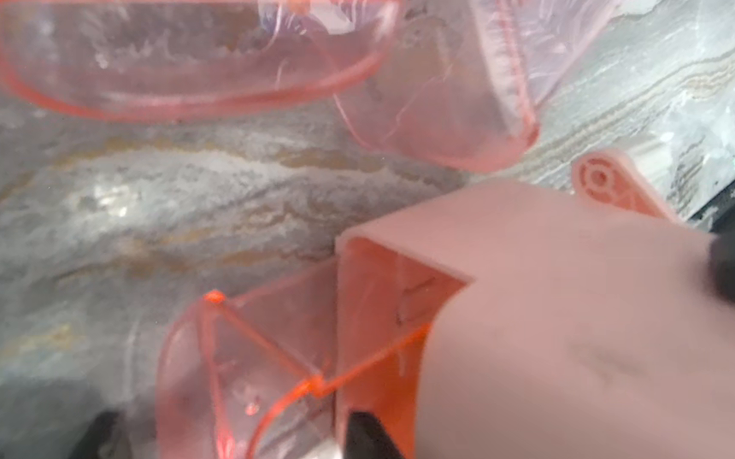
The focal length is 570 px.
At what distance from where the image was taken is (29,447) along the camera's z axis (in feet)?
0.28

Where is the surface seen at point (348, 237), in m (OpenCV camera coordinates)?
(-0.005, 0.001, 0.120)

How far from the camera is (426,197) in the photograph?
142 millimetres

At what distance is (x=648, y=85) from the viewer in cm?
21.5

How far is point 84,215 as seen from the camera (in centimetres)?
8.0

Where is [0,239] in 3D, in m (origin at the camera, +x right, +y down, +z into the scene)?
(-0.051, 0.002, 0.072)

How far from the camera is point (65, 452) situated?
0.09m

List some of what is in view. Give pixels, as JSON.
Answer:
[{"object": "clear pink tray", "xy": [230, 420]}]

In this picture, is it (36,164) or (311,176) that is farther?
(311,176)

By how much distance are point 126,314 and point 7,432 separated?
0.075 feet

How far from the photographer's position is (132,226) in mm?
87

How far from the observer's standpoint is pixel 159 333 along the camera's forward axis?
97 millimetres

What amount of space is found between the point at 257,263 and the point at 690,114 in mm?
207

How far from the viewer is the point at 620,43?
19.3 centimetres

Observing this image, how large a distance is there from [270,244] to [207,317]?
0.02 m
